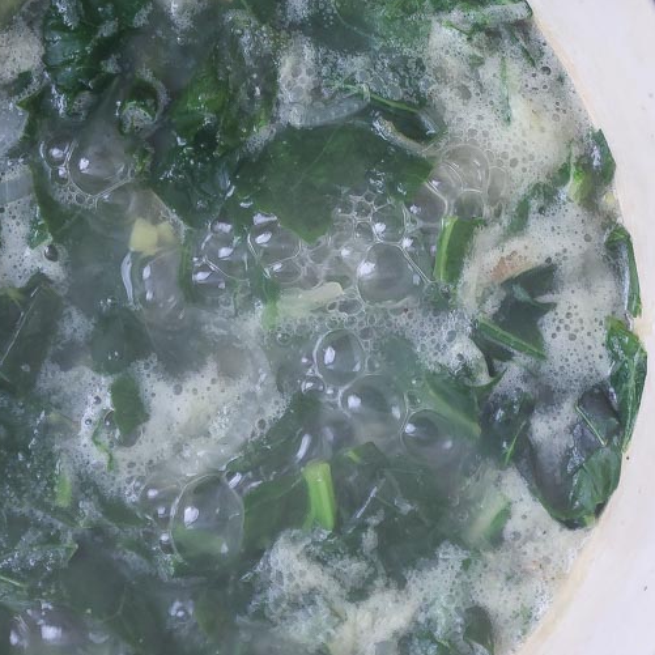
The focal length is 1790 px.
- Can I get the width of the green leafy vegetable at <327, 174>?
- Roughly 2.3 cm.
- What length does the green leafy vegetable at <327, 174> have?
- Roughly 4.4 cm.
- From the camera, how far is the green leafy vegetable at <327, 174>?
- Roughly 41.0 cm.
